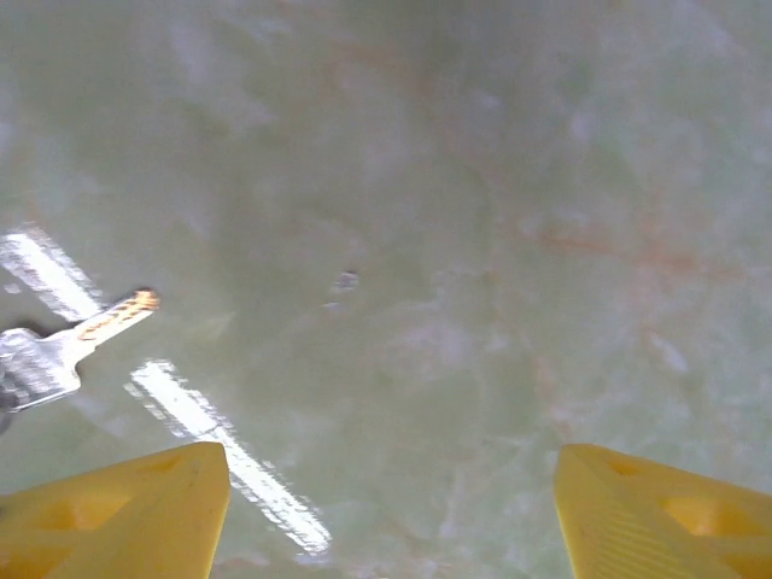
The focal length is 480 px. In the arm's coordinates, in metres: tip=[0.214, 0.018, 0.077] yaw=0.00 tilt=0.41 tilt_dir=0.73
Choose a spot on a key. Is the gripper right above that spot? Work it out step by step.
Key: at (39, 364)
Going straight down, the gripper lands at: (330, 332)
Offset right in the image ~ -0.085 m
Offset up in the image ~ -0.003 m
Image right, in the arm's axes = (cos(yaw), sin(yaw)) = (cos(0.00), sin(0.00)) = (1.000, 0.000)
Image up, in the arm's axes = (-sin(yaw), cos(yaw)) = (0.000, 1.000)
Move = offset right * image right + offset up * image up = -0.085 * (1.000, 0.000) + (-0.003) * (0.000, 1.000) = (-0.085, -0.003) m
Target = tip + move = (0.214, 0.018) + (-0.085, -0.003) = (0.129, 0.015) m
Length of the move = sqrt((-0.085)**2 + (-0.003)**2) = 0.085 m
Lined up (within 0.02 m)? 0.085 >= 0.02, so no
